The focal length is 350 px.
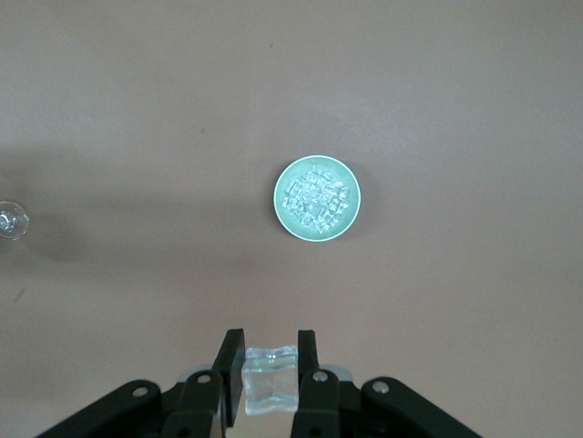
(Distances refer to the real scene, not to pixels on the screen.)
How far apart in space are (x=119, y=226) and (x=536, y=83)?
2.432ft

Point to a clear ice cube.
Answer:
[271,381]

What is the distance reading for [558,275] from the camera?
2.042 feet

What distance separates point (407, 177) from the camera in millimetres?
598

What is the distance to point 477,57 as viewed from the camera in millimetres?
564

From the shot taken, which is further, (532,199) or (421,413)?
(532,199)

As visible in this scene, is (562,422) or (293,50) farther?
(562,422)

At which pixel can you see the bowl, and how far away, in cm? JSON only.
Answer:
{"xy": [318, 197], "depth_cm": 58.4}

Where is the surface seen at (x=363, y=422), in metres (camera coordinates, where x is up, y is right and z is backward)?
(-0.061, 0.021, -0.105)

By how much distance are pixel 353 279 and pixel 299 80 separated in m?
0.351

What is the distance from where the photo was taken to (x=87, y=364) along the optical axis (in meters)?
0.666

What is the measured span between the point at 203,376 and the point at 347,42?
57.1 cm

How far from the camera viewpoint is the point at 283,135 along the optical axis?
1.932 ft

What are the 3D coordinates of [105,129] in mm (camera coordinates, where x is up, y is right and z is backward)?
(154, -318, -590)

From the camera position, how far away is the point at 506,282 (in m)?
0.626

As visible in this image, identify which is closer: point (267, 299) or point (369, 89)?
point (369, 89)

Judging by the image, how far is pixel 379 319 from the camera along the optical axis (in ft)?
2.103

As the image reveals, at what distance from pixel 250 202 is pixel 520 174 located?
0.461 metres

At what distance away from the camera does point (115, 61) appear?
1.874 ft
